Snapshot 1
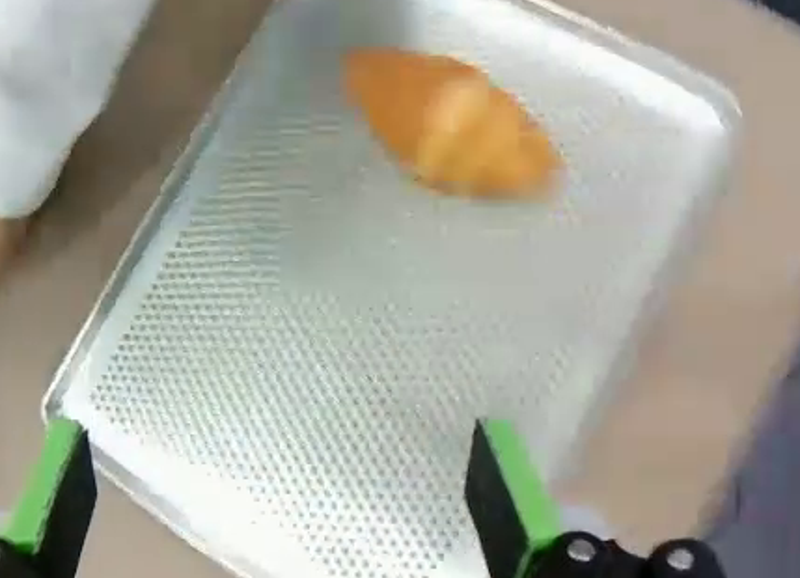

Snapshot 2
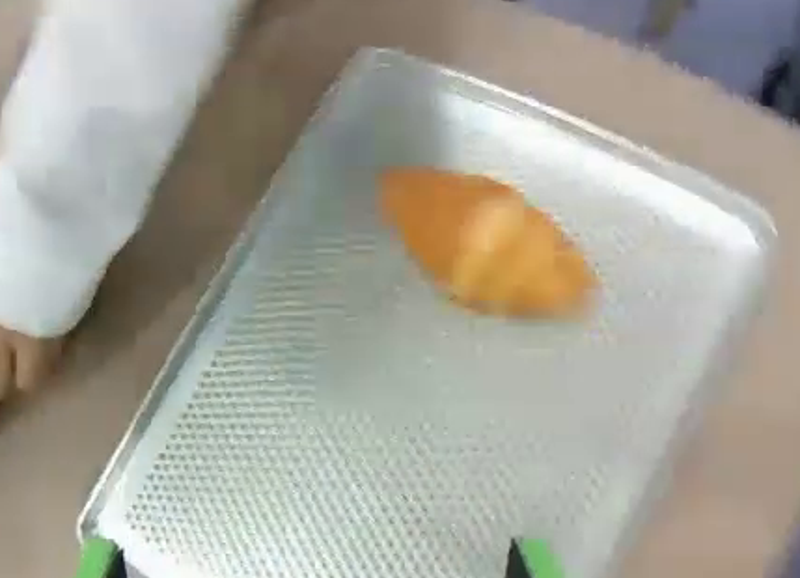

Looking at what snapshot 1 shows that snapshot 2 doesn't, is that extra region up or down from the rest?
Down
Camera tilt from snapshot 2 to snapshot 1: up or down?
Down
